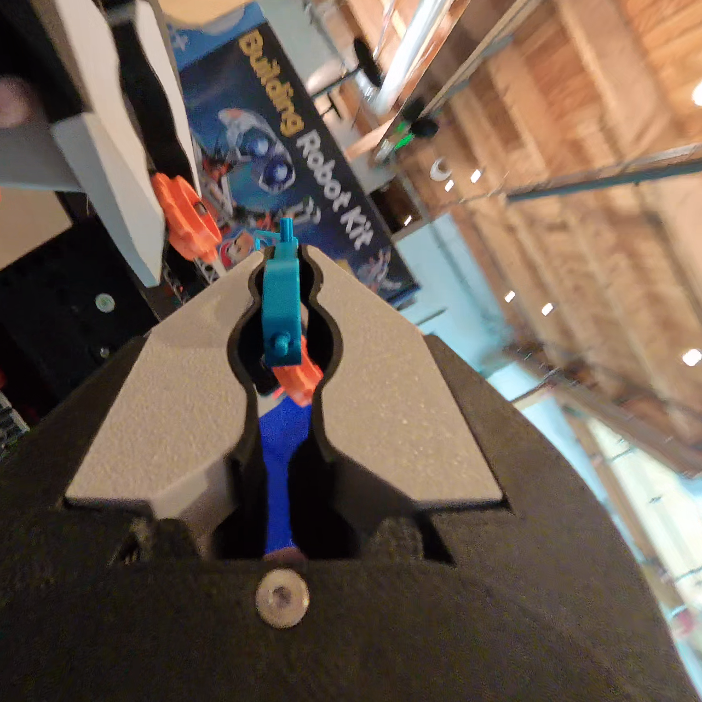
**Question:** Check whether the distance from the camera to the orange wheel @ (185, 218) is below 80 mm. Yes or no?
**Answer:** No

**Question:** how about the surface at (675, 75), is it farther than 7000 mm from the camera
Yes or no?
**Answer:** No

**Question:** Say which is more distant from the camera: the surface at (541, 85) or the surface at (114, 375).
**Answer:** The surface at (541, 85)

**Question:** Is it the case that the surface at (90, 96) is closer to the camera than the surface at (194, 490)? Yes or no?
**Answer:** No

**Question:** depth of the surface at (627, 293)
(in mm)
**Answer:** 4687 mm

